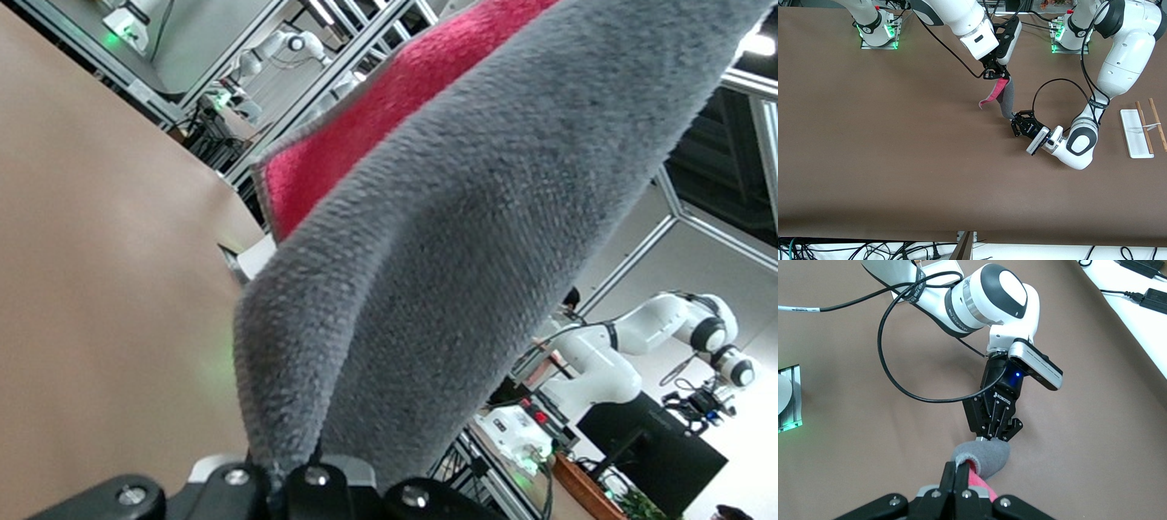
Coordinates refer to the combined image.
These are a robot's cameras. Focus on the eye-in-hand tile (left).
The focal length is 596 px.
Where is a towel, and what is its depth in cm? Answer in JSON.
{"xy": [523, 182], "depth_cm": 14.2}
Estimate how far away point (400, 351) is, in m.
0.152
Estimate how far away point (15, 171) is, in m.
0.618
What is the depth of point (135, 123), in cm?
133.5
